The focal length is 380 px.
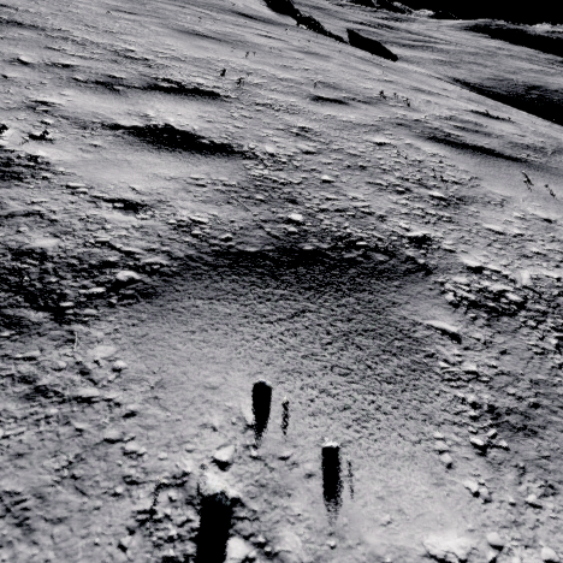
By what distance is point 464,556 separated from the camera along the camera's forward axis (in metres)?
0.67

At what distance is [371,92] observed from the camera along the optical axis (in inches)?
168

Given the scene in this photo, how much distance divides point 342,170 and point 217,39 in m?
4.32

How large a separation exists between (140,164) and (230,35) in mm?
5227

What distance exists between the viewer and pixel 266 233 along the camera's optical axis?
1415mm

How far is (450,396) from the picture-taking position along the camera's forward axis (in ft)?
3.12

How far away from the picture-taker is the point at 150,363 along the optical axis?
2.89ft

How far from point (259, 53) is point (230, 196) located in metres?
4.22

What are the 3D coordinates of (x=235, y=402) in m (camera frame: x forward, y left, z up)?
(0.84, 0.10, -0.26)

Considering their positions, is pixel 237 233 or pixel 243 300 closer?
pixel 243 300

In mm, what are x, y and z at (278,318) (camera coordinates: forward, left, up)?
(1069, 6, -101)

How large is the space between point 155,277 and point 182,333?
9.3 inches

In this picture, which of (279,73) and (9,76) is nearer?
(9,76)

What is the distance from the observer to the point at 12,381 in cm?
79

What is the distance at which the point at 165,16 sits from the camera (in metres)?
6.16

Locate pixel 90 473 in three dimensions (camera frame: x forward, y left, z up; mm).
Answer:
(683, 326, -329)

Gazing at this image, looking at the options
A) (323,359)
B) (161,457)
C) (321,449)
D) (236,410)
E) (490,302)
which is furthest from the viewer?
(490,302)

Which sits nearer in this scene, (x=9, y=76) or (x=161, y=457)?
(x=161, y=457)

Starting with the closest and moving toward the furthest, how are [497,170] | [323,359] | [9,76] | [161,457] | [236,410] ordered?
[161,457], [236,410], [323,359], [9,76], [497,170]

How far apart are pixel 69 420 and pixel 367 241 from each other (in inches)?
45.0

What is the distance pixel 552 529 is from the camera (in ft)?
2.40

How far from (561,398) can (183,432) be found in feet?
3.19

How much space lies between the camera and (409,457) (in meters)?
0.80
